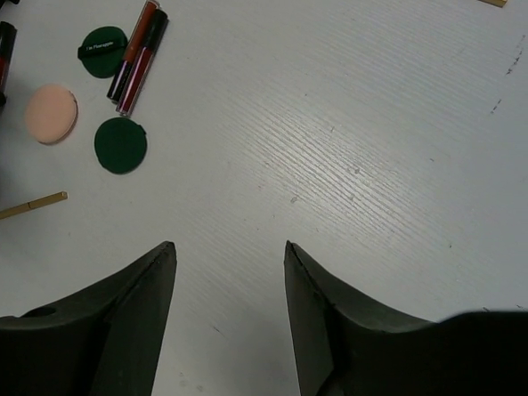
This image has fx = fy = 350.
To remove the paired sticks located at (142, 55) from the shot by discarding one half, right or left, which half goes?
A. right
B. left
B.
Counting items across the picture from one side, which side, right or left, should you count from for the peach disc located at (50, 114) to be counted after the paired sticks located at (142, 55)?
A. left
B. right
B.
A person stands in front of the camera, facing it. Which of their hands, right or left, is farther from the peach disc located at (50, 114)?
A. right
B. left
B.
